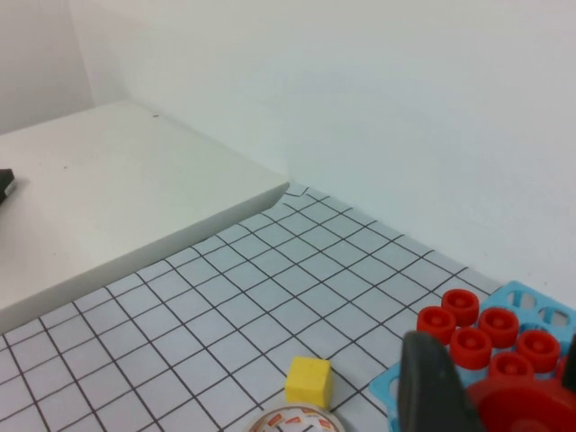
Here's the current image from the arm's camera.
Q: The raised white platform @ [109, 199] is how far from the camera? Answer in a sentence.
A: I'd say 80.5 centimetres.
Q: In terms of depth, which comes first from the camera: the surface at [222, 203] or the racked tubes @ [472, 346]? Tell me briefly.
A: The racked tubes @ [472, 346], by the look of it.
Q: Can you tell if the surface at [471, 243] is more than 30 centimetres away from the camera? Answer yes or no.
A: yes
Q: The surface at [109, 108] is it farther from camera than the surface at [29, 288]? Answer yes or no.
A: yes
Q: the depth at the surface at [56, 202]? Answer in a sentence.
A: It's 80.5 centimetres away.
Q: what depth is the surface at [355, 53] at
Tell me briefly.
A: About 59.2 centimetres.
